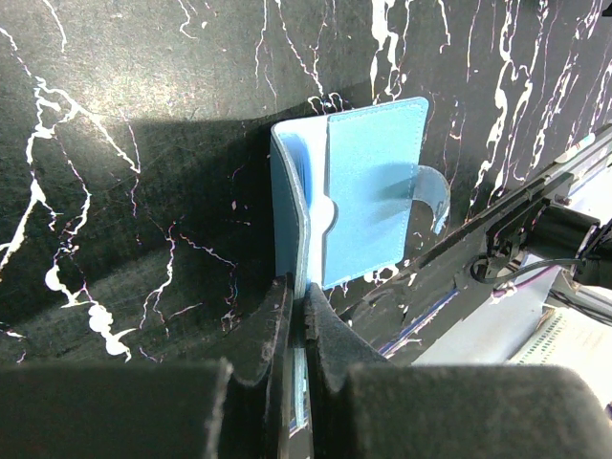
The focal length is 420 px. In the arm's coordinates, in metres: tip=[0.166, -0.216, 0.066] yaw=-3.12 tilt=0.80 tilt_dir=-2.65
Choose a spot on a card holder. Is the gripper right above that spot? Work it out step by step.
Card holder: at (348, 176)
Going straight down, the gripper lands at: (218, 228)
Offset right in the image ≈ 0.065 m
Offset up in the image ≈ 0.012 m
Image right, in the arm's axes = (cos(yaw), sin(yaw)) = (cos(-3.12), sin(-3.12)) = (-1.000, -0.022)
Image up, in the arm's axes = (-sin(yaw), cos(yaw)) = (0.022, -1.000)
Move = offset right · image right + offset up · image up = 0.065 · (-1.000, -0.022) + 0.012 · (0.022, -1.000) = (-0.065, -0.013) m
Target = tip + move = (0.166, -0.216) + (-0.065, -0.013) = (0.101, -0.229) m
Distance to move = √((-0.065)² + (-0.013)²) = 0.066 m
Lined up (within 0.02 m)? 0.066 ≥ 0.02, so no
